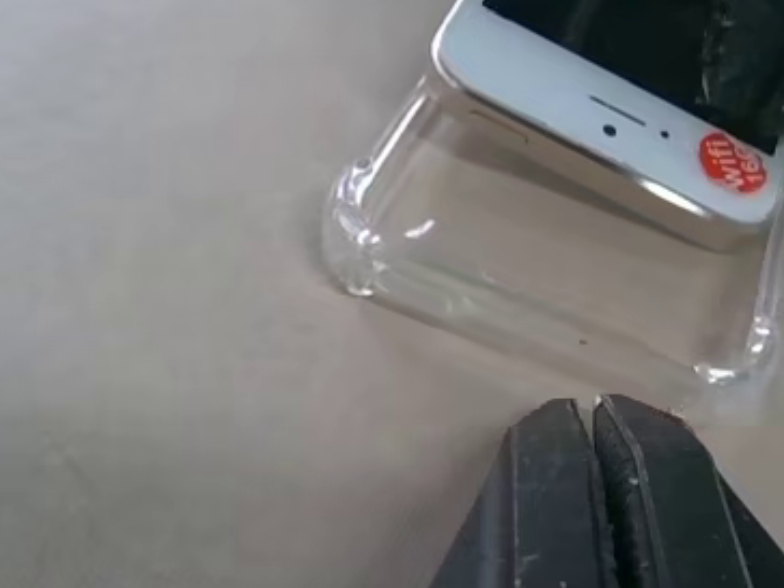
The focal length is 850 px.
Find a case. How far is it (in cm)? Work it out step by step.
Position in the image: (455, 231)
Edges: (329, 201), (776, 283)
Apparent span = sqrt((776 - 329)^2 + (283 - 201)^2) = 454 px
Physical span ≈ 6.6 cm
Distance = focal length * physical span / apparent span = 850 * 6.6 / 454 = 12.4 cm
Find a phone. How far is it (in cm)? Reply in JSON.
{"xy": [569, 42], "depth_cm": 12.3}
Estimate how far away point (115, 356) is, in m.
0.100
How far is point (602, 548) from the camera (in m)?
0.067
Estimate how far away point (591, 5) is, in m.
0.127
